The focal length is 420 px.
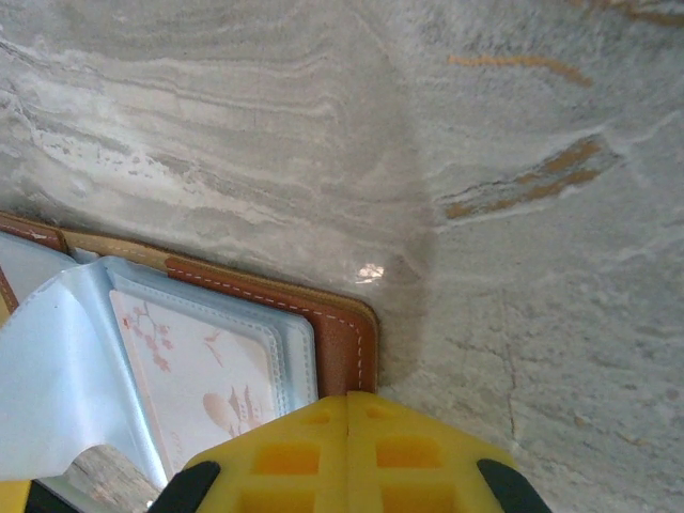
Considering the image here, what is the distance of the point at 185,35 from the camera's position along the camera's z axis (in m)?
0.079

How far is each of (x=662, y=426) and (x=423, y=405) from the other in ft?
0.132

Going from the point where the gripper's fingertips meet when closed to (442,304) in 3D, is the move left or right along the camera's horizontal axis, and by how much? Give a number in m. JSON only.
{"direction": "right", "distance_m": 0.017}

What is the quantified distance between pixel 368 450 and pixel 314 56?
6.4 cm

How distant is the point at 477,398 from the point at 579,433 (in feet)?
0.058

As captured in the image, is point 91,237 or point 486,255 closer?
point 486,255

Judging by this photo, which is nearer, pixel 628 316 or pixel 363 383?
pixel 628 316

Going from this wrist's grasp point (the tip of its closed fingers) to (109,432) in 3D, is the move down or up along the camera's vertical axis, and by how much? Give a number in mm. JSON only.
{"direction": "down", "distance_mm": 28}

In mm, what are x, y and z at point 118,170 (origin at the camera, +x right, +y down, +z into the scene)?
(-58, -22, 107)

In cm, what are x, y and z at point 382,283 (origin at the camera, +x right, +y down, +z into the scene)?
(0.7, 0.5, 8.0)

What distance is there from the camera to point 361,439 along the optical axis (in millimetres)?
70

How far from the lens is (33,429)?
0.435 ft

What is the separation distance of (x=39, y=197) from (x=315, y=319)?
109 millimetres

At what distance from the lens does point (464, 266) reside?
0.070 metres

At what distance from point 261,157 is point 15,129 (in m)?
0.094

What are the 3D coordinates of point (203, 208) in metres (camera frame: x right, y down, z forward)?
(-0.032, -0.011, 0.096)

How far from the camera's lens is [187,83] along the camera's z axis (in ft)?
0.273

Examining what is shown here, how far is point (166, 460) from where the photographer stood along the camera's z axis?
14.1 centimetres

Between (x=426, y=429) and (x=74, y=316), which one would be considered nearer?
(x=426, y=429)

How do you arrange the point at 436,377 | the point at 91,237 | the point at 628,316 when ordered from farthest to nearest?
the point at 91,237
the point at 436,377
the point at 628,316

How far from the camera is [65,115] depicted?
0.108 m

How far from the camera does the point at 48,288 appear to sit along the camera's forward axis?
11.8 centimetres

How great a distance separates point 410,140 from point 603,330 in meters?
0.041

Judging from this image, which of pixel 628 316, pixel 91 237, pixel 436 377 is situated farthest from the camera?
pixel 91 237

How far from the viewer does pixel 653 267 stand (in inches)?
2.20

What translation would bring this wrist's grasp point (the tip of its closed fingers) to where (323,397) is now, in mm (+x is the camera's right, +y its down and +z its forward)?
(-6, -4, 1)

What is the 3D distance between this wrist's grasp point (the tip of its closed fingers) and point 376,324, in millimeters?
25
